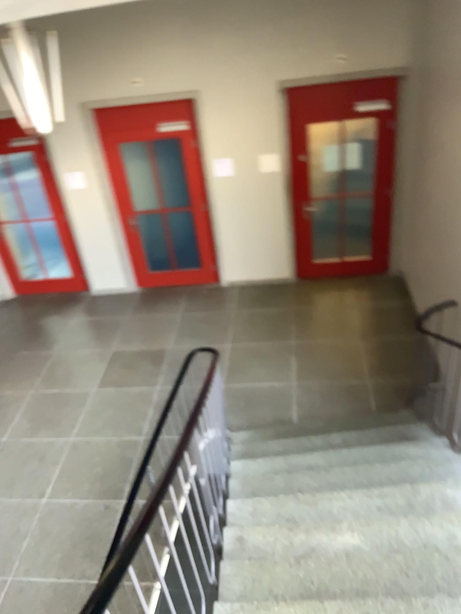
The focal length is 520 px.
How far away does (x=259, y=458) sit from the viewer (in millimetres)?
3881

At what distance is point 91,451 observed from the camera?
4.74 m

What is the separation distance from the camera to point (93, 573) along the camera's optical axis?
3.74 m

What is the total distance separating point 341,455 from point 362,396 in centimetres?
120

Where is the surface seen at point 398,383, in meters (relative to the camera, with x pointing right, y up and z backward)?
(1.59, -0.75, -4.93)

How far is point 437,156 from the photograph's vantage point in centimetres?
480

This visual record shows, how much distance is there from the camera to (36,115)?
3773 millimetres

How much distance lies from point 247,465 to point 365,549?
50.4 inches

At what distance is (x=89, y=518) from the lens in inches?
162

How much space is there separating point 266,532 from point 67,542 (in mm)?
1930

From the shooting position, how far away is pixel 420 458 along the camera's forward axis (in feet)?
12.0

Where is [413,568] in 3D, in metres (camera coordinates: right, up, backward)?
(0.85, -1.24, -2.43)

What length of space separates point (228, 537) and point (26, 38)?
11.3 ft

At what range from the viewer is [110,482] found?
14.4 feet

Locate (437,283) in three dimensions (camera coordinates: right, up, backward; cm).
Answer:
(191, 21, -482)

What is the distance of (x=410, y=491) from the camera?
3172 millimetres
